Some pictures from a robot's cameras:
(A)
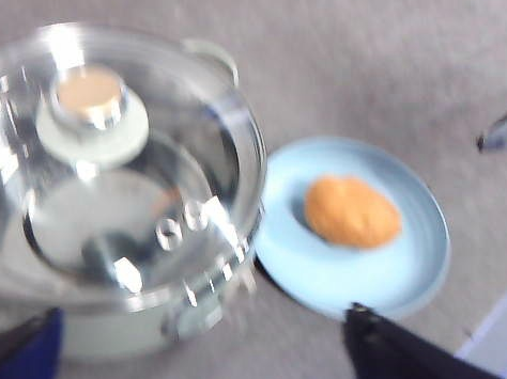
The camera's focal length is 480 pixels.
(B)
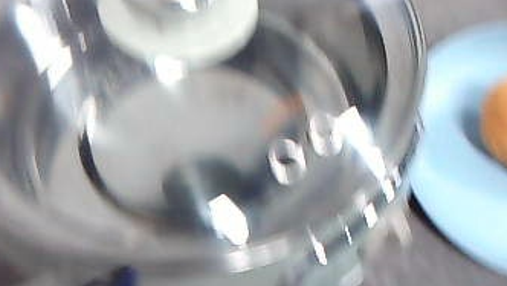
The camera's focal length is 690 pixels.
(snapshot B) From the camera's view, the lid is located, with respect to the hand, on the left.
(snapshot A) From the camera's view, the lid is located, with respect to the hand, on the left.
